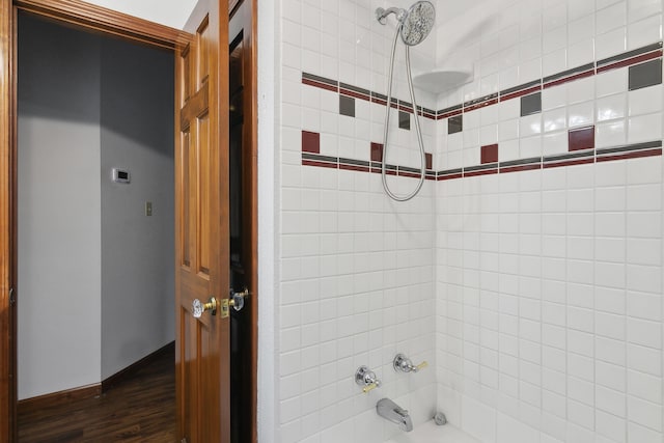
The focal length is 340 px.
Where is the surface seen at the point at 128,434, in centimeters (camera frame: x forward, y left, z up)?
(191, 115, -120)

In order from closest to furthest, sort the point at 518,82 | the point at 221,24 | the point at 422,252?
the point at 221,24, the point at 518,82, the point at 422,252

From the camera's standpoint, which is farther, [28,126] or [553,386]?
[28,126]

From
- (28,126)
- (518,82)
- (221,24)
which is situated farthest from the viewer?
(28,126)

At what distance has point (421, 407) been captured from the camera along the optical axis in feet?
5.08

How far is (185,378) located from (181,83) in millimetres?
1326

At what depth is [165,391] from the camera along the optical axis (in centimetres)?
239

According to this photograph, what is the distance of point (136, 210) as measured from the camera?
269 cm

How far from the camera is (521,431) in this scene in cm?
130

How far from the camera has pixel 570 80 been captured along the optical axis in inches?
45.9

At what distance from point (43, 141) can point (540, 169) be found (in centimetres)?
272

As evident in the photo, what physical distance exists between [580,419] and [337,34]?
1.59 metres

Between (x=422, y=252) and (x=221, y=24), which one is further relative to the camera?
(x=422, y=252)

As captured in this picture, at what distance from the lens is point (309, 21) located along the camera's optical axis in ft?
3.88

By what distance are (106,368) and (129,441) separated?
2.42ft

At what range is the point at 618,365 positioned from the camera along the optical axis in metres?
1.06

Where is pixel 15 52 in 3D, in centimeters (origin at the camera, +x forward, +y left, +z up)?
(127, 119, 63)

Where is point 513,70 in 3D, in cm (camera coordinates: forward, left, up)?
(132, -70, 59)

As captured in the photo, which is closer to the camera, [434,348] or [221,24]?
[221,24]

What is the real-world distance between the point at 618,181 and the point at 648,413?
0.70 m

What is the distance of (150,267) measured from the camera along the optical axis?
2859 mm

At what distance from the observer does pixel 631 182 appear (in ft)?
3.39

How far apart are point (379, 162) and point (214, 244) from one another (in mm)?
712
